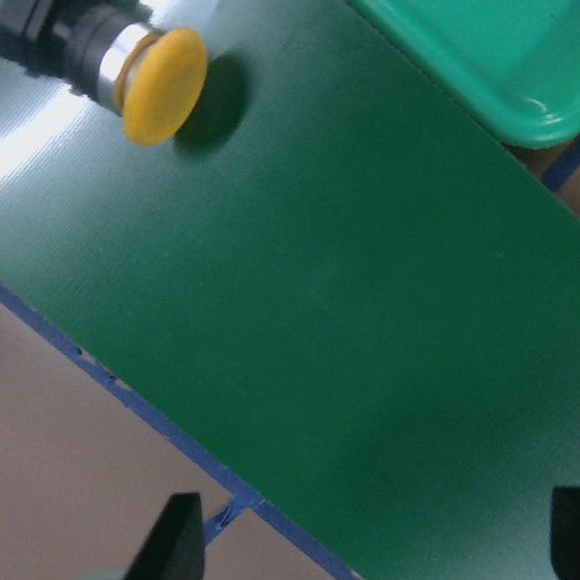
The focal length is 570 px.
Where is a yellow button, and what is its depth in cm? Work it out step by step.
Pixel: (168, 79)
Endpoints: (142, 144), (186, 29)
Apparent span = √((186 − 142)² + (144 − 29)²) = 123 px
Physical span ≈ 3.6 cm
Depth = focal length × physical span / apparent span = 570 × 3.6 / 123 = 16.7 cm
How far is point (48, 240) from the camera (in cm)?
20.1
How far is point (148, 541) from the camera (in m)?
0.12
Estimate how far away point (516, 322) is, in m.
0.20
